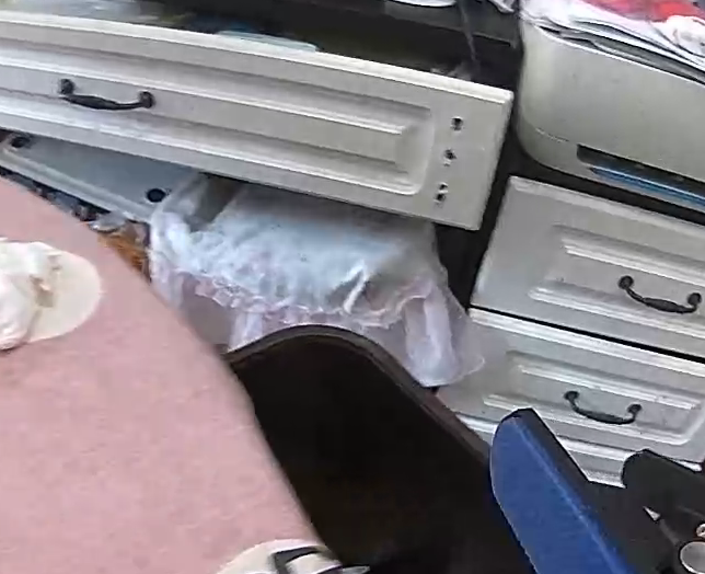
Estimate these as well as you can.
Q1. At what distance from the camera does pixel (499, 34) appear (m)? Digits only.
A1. 0.608

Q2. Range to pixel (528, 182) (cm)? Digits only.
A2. 68.0

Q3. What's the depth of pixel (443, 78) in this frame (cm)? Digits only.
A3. 57.8

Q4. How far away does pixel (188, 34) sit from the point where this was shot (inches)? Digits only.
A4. 23.2

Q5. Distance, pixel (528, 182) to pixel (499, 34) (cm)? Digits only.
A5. 15.5

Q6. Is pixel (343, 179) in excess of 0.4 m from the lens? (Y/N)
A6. Y

